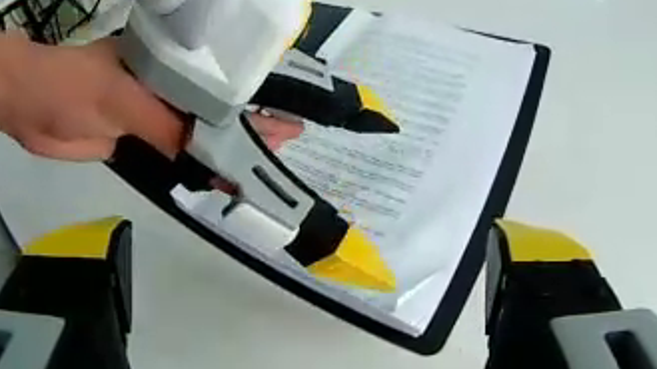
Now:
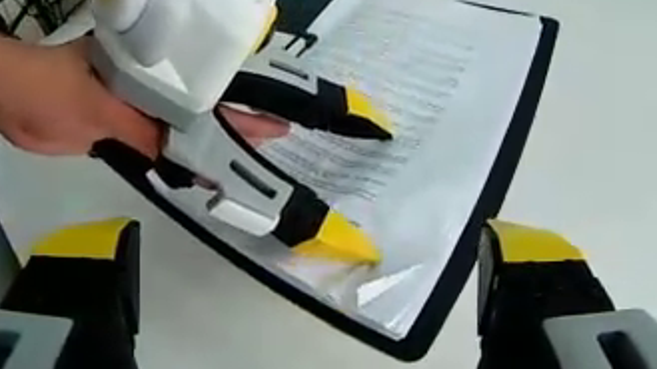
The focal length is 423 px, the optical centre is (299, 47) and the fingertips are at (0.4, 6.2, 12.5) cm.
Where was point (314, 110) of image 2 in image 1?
[329, 108]
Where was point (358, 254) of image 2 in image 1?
[375, 277]
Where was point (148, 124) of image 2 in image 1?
[175, 119]
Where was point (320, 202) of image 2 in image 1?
[340, 220]
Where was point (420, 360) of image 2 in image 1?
[434, 355]
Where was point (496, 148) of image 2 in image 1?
[496, 165]
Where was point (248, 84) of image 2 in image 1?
[272, 85]
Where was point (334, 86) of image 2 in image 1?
[347, 84]
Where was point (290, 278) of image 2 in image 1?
[307, 280]
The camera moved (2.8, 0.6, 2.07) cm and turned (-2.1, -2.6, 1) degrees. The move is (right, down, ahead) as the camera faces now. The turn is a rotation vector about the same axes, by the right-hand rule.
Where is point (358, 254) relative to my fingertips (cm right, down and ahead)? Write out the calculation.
Same point in image 1: (375, 277)
Lens distortion: too large to triangulate
Depth by eye: about 20.1 cm
Right of the camera: about 3.1 cm
Down from the camera: about 10.8 cm
From the fingertips = (right, down, depth) - fingertips = (3.1, 10.8, 20.1) - (0.4, 6.2, 12.5) = (2.7, 4.6, 7.6) cm
If I closed now, would that point be between the fingertips? no
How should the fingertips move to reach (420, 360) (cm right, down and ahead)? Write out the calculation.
Same point in image 1: (434, 355)
Lens distortion: too large to triangulate
Depth by eye: about 16.7 cm
Right of the camera: about 6.2 cm
Down from the camera: about 16.0 cm
From the fingertips = (right, down, depth) - fingertips = (6.2, 16.0, 16.7) - (0.4, 6.2, 12.5) = (5.8, 9.8, 4.2) cm
If I closed now, would that point be between the fingertips? no
